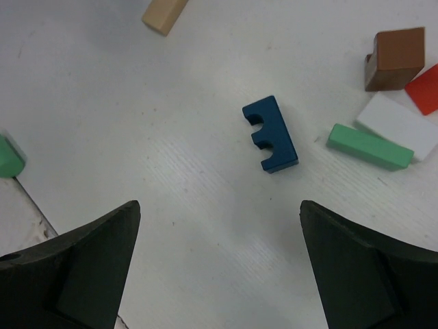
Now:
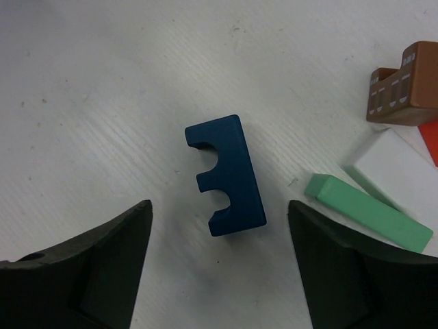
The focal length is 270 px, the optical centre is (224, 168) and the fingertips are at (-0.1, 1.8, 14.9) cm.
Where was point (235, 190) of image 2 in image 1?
[276, 140]
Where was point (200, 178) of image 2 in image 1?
[254, 135]
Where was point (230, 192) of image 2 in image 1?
[273, 141]
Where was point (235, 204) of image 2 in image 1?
[276, 148]
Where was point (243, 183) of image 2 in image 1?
[280, 135]
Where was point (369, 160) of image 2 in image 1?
[368, 114]
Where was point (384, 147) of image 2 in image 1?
[378, 105]
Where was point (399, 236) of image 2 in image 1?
[389, 156]
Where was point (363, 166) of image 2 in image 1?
[362, 119]
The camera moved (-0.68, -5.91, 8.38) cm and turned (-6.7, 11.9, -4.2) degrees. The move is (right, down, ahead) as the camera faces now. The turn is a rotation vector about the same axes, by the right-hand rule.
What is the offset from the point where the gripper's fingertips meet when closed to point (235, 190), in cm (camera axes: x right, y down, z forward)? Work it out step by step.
In image 1: (276, 140)
Lens distortion: small
Corrected for the turn = (276, 140) rotated by (6.7, -11.9, 4.2) degrees = (223, 110)
Parallax in y = 110 - 190 = -80 px
Pixels from centre = 110 - 168 = -58 px
Depth = (focal length * move down - pixels from centre * move ahead) / parallax = (270 * (-5.91) - (-58) * 8.38) / (-80) = (-1595.7 - (-486.04)) / (-80) = -1109.66 / (-80) = 13.9 cm
Right of the camera = (x - centre x) * depth / focal length = (235 - 224) * 13.9 / 270 = 0.6 cm
Down from the camera = (y - centre y) * depth / focal length = (190 - 168) * 13.9 / 270 = 1.1 cm
From the fingertips = (right, down, depth) - fingertips = (0.6, 1.1, 13.9) - (-0.1, 1.8, 14.9) = (0.7, -0.7, -1.0) cm
Between the fingers? maybe
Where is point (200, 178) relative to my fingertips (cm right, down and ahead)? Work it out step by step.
In image 1: (254, 135)
Lens distortion: small
Corrected for the turn = (254, 135) rotated by (6.7, -11.9, 4.2) degrees = (201, 103)
Parallax in y = 103 - 178 = -75 px
Pixels from centre = 103 - 168 = -65 px
Depth = (focal length * move down - pixels from centre * move ahead) / parallax = (270 * (-5.91) - (-65) * 8.38) / (-75) = (-1595.7 - (-544.7)) / (-75) = -1051 / (-75) = 14.0 cm
Right of the camera = (x - centre x) * depth / focal length = (200 - 224) * 14.0 / 270 = -1.2 cm
Down from the camera = (y - centre y) * depth / focal length = (178 - 168) * 14.0 / 270 = 0.5 cm
From the fingertips = (right, down, depth) - fingertips = (-1.2, 0.5, 14.0) - (-0.1, 1.8, 14.9) = (-1.1, -1.3, -0.9) cm
Between the fingers? maybe
